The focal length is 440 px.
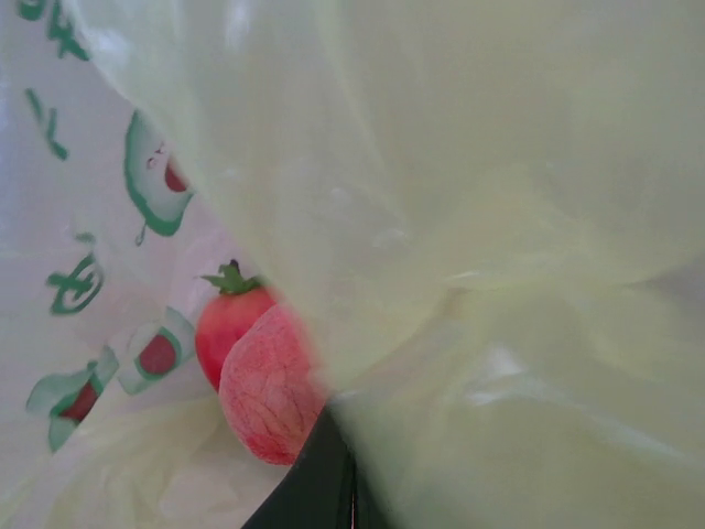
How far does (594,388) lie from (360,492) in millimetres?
220

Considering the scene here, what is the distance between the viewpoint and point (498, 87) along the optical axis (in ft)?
1.17

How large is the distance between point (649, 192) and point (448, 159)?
5.85 inches

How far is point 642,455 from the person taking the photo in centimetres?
23.4

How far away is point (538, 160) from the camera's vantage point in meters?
0.35

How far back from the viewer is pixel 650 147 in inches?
12.55

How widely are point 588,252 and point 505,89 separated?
14.9 centimetres

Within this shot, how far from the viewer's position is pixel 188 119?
0.44 m

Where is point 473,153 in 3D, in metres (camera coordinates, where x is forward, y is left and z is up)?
(0.362, -0.103, 0.090)

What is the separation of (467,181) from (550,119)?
81 millimetres

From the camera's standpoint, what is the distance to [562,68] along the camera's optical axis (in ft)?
1.16

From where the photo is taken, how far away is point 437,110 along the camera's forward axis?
0.37m

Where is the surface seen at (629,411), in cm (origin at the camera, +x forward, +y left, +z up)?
(24.8, -16.1, -8.6)

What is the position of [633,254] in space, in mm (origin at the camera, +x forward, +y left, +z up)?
(306, -202, 6)

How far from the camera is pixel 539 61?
35.4 cm

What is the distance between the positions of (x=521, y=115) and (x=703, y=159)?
12.8 cm

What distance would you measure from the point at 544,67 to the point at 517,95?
0.104 feet

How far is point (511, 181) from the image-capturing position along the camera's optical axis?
351 mm
